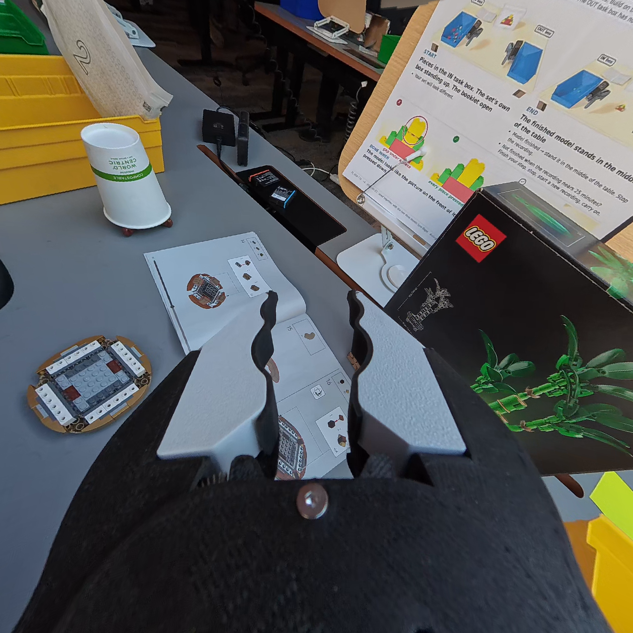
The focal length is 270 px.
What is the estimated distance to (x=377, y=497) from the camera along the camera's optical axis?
0.167ft

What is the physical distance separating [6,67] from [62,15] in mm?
136

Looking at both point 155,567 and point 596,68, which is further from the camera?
point 596,68

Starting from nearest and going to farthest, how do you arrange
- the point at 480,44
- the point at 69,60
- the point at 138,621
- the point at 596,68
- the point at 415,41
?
the point at 138,621 < the point at 596,68 < the point at 480,44 < the point at 415,41 < the point at 69,60

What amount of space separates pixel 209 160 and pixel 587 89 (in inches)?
23.23

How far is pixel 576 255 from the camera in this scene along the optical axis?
0.159 metres

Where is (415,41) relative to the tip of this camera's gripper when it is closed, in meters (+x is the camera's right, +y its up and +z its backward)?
(0.114, 0.301, -0.150)

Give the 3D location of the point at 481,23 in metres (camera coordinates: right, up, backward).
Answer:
(0.164, 0.292, -0.265)

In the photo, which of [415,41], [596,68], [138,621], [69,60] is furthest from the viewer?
[69,60]

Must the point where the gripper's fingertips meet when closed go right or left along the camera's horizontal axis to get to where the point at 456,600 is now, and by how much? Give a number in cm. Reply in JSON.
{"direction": "right", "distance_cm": 2.2}

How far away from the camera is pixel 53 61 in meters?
0.449

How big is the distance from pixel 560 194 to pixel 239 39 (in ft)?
13.580

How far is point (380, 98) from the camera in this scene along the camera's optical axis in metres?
0.338

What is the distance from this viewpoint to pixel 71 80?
0.475 meters

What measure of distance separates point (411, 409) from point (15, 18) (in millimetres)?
1066

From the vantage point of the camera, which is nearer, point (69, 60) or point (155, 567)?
point (155, 567)

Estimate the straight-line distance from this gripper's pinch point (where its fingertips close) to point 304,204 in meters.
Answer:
0.472

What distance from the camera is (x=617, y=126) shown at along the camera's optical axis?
0.233m

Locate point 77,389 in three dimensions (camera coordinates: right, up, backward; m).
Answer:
(-0.243, -0.075, -0.271)

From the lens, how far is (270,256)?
459 millimetres

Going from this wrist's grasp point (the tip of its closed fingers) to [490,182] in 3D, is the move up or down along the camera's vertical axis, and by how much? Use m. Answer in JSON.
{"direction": "up", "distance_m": 0.136}

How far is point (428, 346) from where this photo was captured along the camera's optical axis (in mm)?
258

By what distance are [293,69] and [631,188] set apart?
2.550 metres

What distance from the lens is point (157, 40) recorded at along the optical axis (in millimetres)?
2653

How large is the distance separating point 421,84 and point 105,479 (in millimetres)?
429

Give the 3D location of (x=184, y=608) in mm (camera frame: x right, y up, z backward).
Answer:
(-19, -42, -39)
